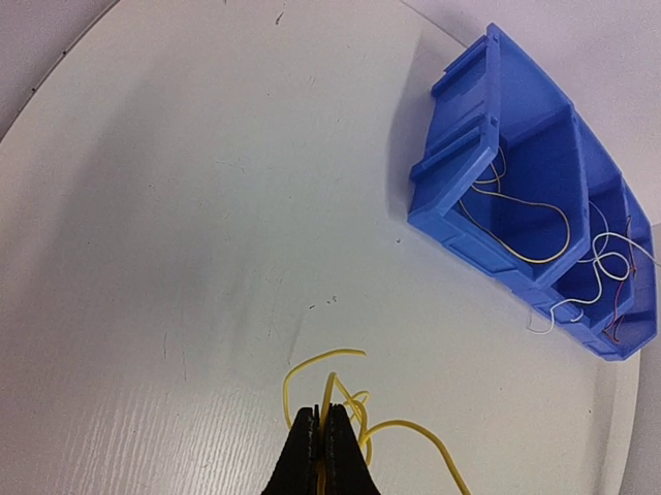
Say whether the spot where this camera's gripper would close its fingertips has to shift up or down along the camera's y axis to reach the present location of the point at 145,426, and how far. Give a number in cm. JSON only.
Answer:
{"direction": "down", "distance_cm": 7.0}

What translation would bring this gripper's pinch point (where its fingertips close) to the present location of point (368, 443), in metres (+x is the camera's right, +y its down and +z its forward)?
(0.039, 0.110, 0.158)

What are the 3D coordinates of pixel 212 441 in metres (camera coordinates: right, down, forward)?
(-0.074, 0.137, 0.208)

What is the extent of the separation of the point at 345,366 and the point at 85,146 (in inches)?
10.29

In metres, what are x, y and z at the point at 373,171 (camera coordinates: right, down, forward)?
(0.049, -0.065, 0.318)

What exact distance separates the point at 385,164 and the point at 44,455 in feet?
1.22

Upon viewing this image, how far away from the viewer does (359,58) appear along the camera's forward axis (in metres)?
0.35

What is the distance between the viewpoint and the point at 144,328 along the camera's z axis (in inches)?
8.25

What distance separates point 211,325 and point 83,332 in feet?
0.30

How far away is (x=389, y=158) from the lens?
33.0 centimetres

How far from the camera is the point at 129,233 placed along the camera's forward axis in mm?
219

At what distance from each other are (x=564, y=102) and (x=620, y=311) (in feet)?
0.87

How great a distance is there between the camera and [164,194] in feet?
0.77

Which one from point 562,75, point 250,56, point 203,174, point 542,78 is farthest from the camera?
point 562,75

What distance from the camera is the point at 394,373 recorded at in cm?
27.7

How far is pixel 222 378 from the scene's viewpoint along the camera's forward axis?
0.730 ft

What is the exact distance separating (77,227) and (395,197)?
266 mm

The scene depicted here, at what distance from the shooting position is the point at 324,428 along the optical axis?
0.09 m

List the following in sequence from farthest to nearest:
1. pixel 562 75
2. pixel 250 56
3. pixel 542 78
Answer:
1. pixel 562 75
2. pixel 542 78
3. pixel 250 56

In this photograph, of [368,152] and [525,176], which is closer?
[368,152]

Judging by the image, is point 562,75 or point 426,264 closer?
point 426,264

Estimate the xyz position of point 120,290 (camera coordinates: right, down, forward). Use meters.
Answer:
(-0.133, 0.032, 0.208)

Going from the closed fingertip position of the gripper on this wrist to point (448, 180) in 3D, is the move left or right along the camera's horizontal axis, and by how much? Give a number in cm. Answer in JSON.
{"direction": "right", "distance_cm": 10.3}

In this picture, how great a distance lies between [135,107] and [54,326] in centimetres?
17.5

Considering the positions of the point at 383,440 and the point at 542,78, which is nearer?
the point at 383,440

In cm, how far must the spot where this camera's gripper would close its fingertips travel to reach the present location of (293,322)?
16.2

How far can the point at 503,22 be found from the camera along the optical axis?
397 mm
